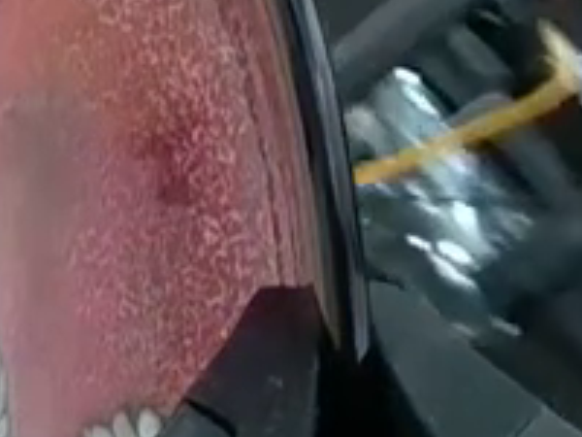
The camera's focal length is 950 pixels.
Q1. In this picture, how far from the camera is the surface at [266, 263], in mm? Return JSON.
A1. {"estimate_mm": 125}

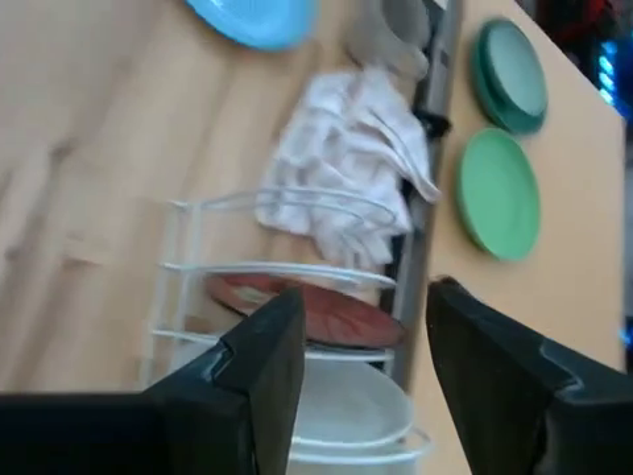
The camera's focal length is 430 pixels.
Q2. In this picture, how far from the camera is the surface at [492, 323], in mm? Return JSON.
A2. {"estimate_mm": 82}

